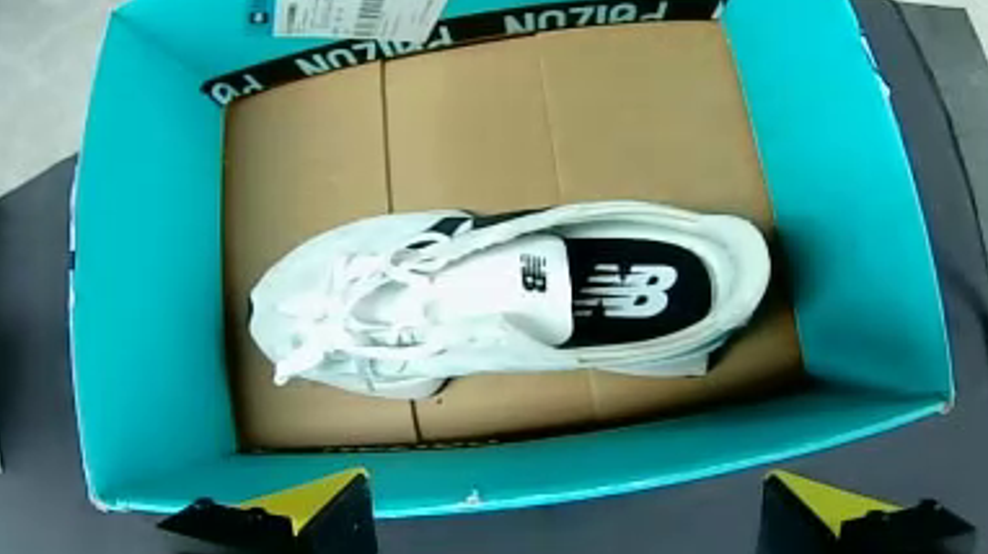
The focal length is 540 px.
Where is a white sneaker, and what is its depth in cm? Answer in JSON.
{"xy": [389, 304], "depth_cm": 25.7}
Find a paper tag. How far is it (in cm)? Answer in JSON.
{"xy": [327, 1], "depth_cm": 27.7}
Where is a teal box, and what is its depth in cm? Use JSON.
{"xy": [195, 47], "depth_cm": 27.8}
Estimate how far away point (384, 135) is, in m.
0.355
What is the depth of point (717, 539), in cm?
32.2
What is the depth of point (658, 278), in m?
0.294
